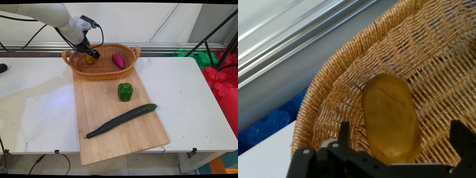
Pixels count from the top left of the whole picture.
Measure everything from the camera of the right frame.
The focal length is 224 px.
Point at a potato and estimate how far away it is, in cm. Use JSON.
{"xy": [391, 118], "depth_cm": 20.9}
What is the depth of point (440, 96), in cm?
24.7
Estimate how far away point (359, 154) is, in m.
0.114
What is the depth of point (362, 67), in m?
0.239
